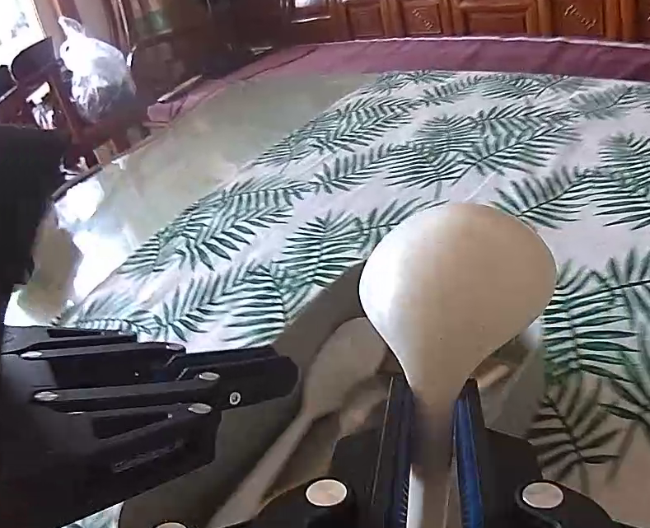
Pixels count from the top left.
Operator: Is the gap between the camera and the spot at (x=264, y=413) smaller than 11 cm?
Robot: Nope.
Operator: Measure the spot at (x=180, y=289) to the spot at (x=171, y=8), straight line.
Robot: About 1.681 m.
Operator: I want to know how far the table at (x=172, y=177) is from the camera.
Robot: About 0.675 m.
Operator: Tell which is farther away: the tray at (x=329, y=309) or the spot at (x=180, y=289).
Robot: The spot at (x=180, y=289).
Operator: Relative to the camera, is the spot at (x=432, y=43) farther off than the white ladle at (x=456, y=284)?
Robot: Yep.
